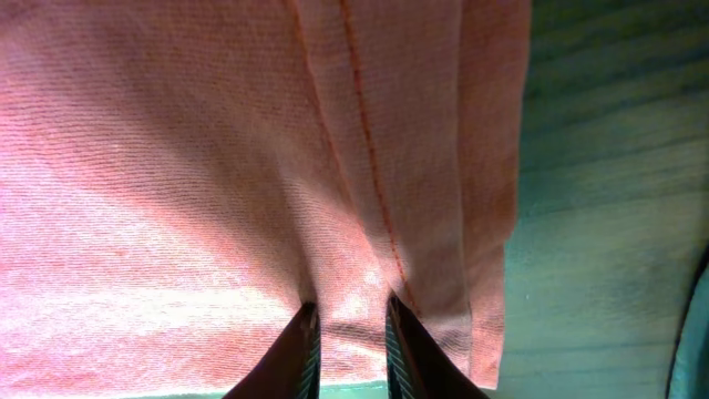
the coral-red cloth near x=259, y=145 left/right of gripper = left
